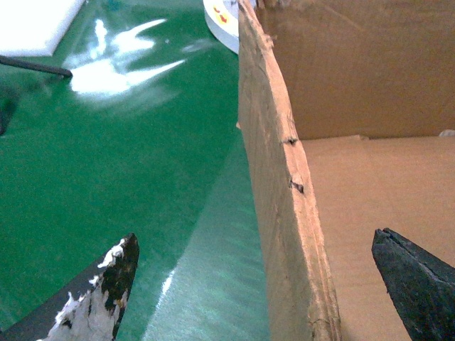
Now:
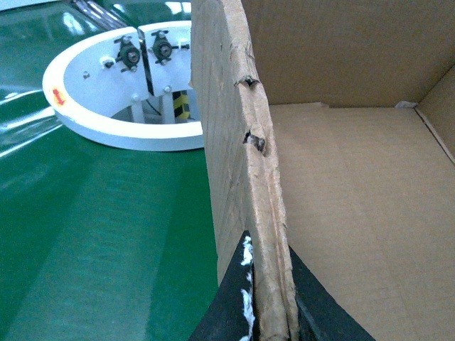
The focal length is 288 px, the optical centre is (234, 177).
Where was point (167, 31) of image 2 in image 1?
out of view
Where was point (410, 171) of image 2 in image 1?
out of view
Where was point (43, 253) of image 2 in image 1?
[212, 169]
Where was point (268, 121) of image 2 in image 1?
moved
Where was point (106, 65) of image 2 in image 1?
out of view
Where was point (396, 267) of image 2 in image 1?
out of view
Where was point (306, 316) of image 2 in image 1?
on the gripper
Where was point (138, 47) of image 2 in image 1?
out of view
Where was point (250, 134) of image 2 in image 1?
moved
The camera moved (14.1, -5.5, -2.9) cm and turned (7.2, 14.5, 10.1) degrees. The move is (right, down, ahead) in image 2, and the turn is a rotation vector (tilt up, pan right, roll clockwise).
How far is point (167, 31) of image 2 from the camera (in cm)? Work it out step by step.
Match in image 1: out of view, so can't triangulate
Depth ≈ 90.8 cm
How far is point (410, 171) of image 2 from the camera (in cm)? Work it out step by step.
Match in image 1: out of view, so can't triangulate
Depth ≈ 32.9 cm
